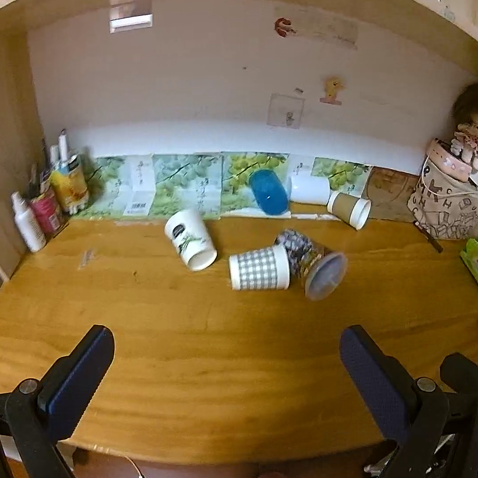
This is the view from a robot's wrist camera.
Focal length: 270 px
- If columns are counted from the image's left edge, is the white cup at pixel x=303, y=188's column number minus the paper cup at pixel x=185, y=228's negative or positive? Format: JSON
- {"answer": "positive"}
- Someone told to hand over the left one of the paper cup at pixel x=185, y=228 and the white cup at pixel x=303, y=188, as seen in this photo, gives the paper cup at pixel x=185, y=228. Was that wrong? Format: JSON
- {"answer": "no"}
